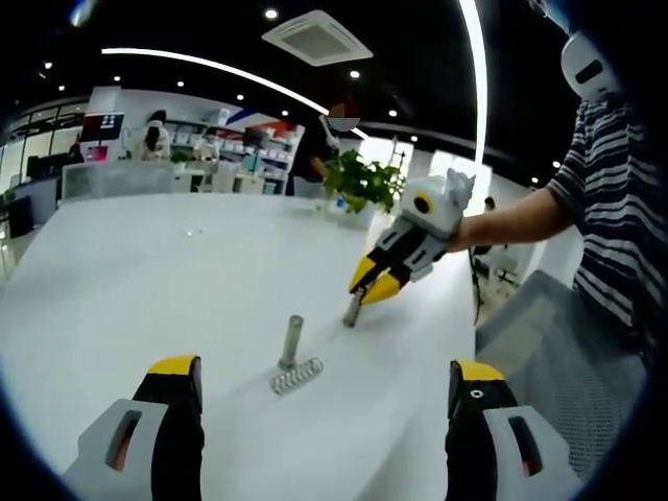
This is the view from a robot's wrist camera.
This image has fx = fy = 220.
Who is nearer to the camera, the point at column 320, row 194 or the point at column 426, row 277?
point at column 426, row 277
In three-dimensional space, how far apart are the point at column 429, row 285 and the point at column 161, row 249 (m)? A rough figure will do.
0.58
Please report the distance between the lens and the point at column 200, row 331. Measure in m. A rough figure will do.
0.20
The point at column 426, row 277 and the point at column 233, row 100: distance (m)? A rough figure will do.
5.32
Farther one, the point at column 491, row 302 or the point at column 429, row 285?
point at column 491, row 302
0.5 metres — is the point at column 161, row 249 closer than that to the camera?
Yes
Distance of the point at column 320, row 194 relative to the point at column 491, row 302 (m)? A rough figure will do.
2.95
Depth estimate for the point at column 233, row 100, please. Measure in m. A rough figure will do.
3.65
